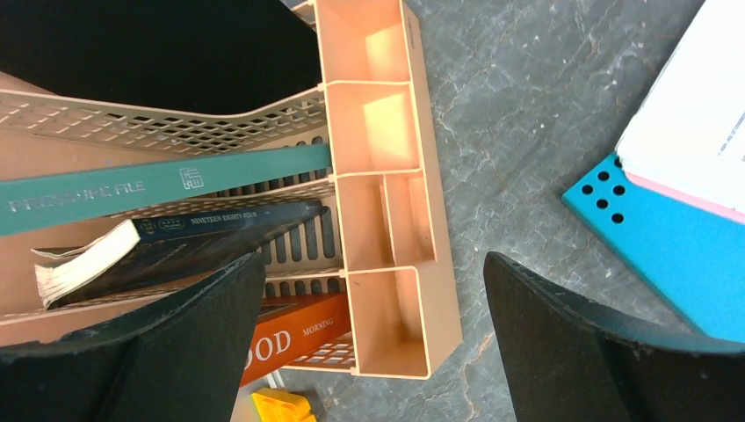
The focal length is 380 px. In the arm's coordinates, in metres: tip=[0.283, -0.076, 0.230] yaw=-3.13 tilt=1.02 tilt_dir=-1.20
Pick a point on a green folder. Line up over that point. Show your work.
Green folder: pixel (53, 200)
Going straight down, the gripper lands at: (497, 241)
Error right in the picture: about -0.132 m
Error up in the picture: about 0.025 m
Picture right, in the arm's axes = (cos(yaw), sin(yaw)) = (cos(-3.13), sin(-3.13)) = (-1.000, -0.012)
Picture up, in the arm's axes = (-sin(yaw), cos(yaw)) = (0.012, -1.000)
Move = error right * picture right + error up * picture up = -0.132 * (-1.000, -0.012) + 0.025 * (0.012, -1.000) = (0.132, -0.023) m
Target = tip + move = (0.283, -0.076) + (0.132, -0.023) = (0.415, -0.099) m
Distance to move = sqrt(0.132^2 + (-0.023)^2) = 0.134 m
Lined up to begin with (within 0.02 m)? 0.134 >= 0.02, so no
